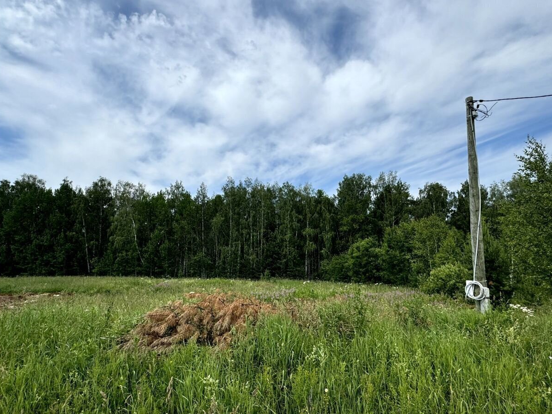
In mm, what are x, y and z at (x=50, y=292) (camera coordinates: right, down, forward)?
(-12940, 4941, 14560)

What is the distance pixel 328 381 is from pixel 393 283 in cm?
2746

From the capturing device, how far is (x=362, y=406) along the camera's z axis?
2554 millimetres

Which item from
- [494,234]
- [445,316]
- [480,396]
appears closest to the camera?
[480,396]

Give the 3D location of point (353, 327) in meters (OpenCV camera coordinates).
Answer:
(1.19, 1.86, 3.94)

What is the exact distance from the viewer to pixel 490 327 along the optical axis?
4.19 metres

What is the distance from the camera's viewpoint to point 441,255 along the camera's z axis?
56.9 ft

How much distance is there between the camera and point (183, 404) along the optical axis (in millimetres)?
2512

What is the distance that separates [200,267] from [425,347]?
34.3m

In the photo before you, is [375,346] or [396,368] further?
[375,346]

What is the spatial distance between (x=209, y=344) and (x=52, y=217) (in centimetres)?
4409

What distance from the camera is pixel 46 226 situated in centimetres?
3638

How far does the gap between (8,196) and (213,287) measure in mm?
46766

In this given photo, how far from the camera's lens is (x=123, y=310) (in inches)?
219

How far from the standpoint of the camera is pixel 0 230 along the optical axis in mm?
34492

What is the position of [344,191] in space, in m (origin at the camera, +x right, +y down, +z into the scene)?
(10.72, -2.36, 40.36)

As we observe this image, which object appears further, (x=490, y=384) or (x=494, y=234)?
(x=494, y=234)

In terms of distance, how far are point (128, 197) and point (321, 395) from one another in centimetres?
4222

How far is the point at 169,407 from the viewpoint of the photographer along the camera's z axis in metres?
2.50

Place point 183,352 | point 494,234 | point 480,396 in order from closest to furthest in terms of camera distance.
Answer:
point 480,396 < point 183,352 < point 494,234

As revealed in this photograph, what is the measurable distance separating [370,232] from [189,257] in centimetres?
2692

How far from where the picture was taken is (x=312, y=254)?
38.2 m

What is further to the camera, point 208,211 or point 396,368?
point 208,211
